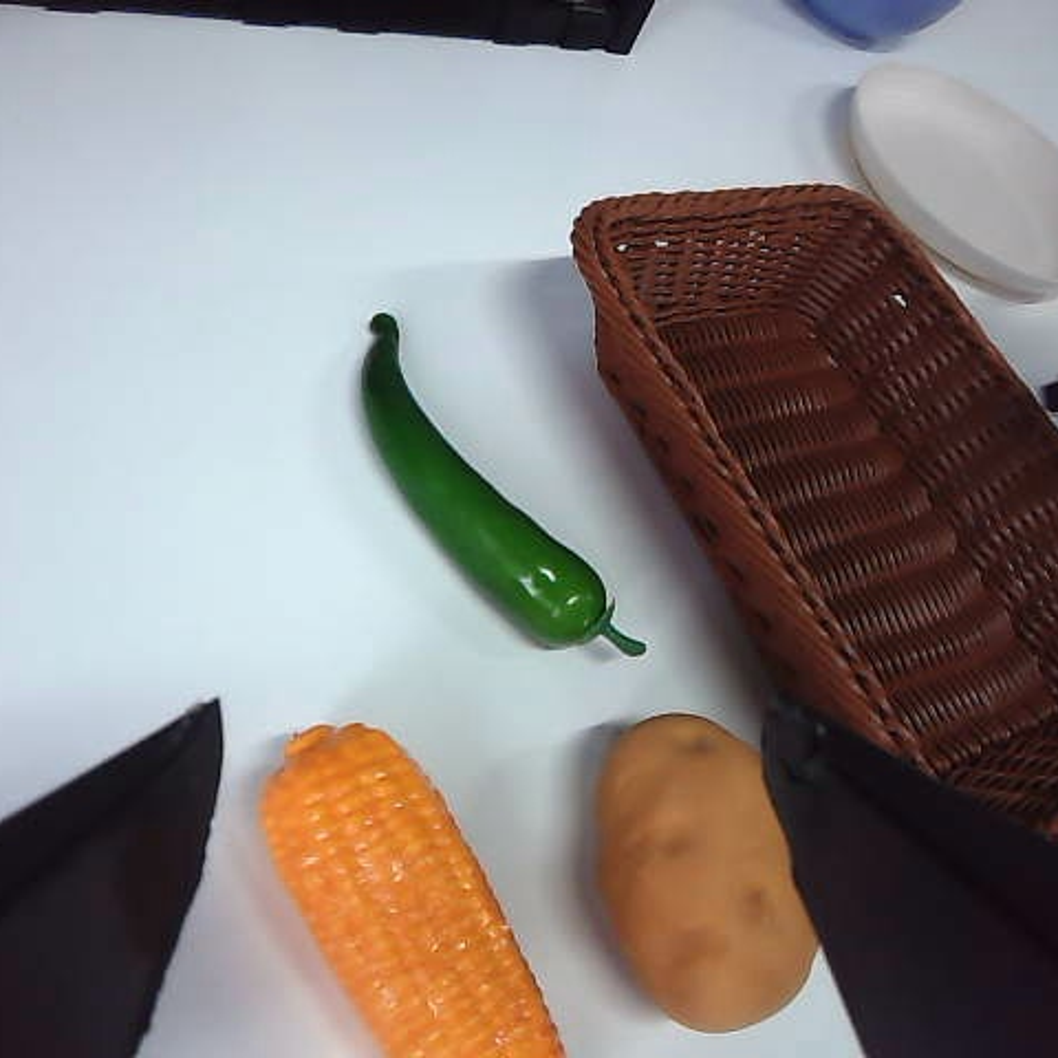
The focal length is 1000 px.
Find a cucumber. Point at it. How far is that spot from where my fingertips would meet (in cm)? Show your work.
Where the fingertips would meet: pixel (494, 732), depth ≈ 13.3 cm
Cucumber: pixel (468, 503), depth ≈ 36.0 cm
Forward = object depth - fingertip depth = 36.0 - 13.3 = 22.7 cm
Right of the fingertips ≈ -0.9 cm
Down from the fingertips ≈ -3.7 cm
Straight-line distance = sqrt(forward^2 + right^2 + down^2) = sqrt(22.7^2 + (-0.9)^2 + (-3.7)^2) = 23.0 cm
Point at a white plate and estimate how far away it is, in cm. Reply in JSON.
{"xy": [979, 179], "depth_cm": 69.8}
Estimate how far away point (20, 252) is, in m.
0.387
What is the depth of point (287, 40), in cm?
51.1
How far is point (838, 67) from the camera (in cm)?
71.5
